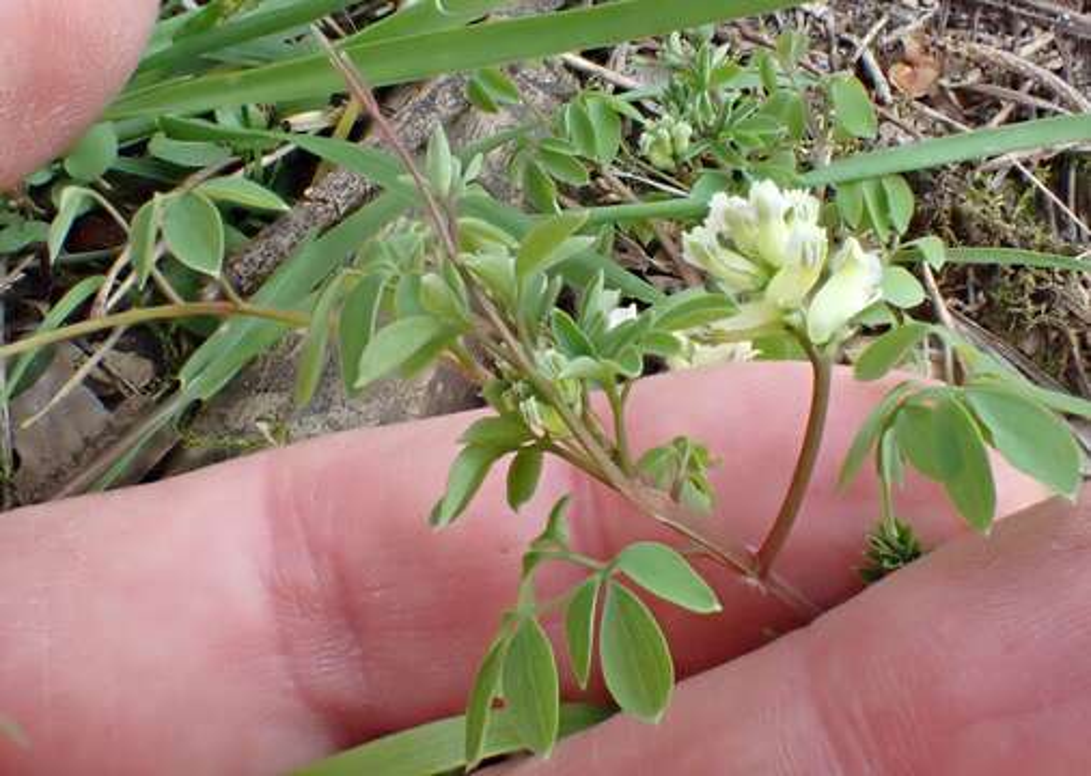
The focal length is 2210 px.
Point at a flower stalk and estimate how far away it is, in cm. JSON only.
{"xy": [803, 462], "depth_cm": 13.5}
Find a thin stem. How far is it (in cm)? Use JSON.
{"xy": [546, 386], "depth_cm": 12.7}
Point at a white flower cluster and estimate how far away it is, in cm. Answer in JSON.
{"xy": [783, 264], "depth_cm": 12.7}
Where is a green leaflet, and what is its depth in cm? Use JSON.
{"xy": [634, 656], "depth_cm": 12.7}
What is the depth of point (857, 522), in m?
0.156
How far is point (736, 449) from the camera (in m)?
0.162
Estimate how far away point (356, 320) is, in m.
0.130
